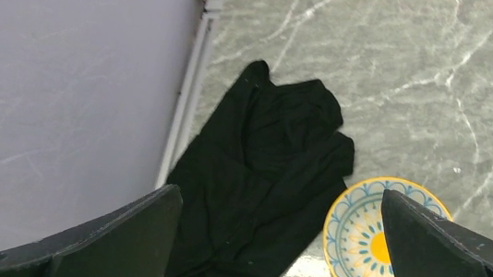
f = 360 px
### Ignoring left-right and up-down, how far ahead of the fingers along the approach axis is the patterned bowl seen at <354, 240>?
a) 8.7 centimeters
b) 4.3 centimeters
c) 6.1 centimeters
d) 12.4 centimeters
a)

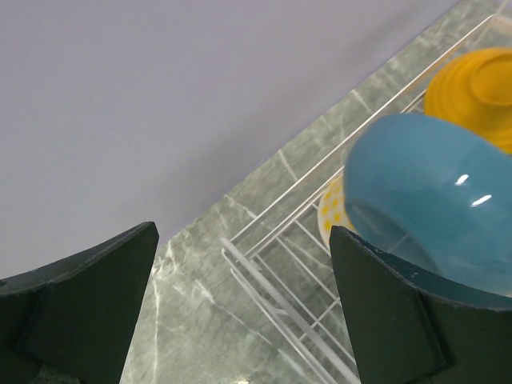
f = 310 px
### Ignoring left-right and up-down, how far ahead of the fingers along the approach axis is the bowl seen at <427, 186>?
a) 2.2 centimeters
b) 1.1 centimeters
b)

